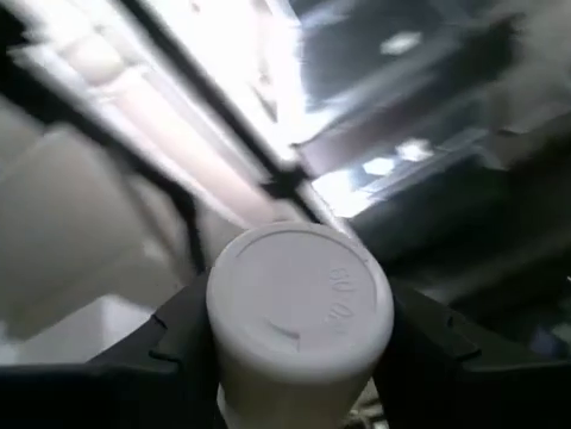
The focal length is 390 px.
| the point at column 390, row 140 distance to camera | 3.59 m |
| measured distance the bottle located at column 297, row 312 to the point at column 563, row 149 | 4.38 m |
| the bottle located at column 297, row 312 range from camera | 0.08 m |
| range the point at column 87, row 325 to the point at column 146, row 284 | 0.63 m |
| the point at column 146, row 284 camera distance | 3.54 m |
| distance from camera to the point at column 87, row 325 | 3.36 m |
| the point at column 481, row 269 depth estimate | 3.58 m |
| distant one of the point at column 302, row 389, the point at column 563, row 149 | the point at column 563, row 149 |
